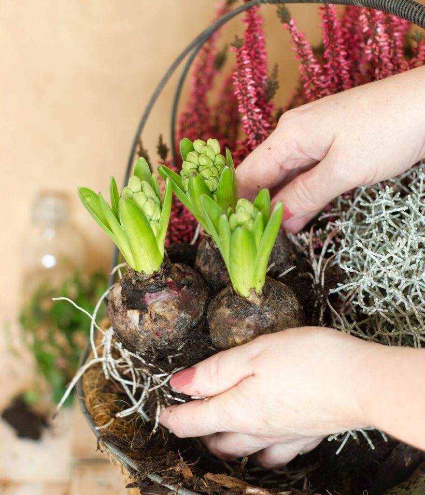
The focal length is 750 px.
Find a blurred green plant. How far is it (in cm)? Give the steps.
Location: (58, 331)
Opposite edges: (35, 402), (76, 273)
Apparent span = sqrt((76 - 35)^2 + (402 - 273)^2) = 135 px
True span ≈ 15.1 cm
Distance from the camera = focal length * true span / apparent span = 750 * 15.1 / 135 = 83.9 cm
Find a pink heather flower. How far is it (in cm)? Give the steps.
Location: (257, 55)
Opposite edges: (247, 0), (266, 118)
Apparent span = sqrt((266 - 247)^2 + (118 - 0)^2) = 120 px
True span ≈ 9.6 cm
Distance from the camera = focal length * true span / apparent span = 750 * 9.6 / 120 = 60.0 cm
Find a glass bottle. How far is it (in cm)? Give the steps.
Location: (50, 244)
Opposite edges: (46, 286), (56, 192)
Apparent span = sqrt((56 - 46)^2 + (286 - 192)^2) = 95 px
True span ≈ 11.3 cm
Distance from the camera = focal length * true span / apparent span = 750 * 11.3 / 95 = 89.2 cm
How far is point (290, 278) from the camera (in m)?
0.547
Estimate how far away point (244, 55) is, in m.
0.582
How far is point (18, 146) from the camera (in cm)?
85.6
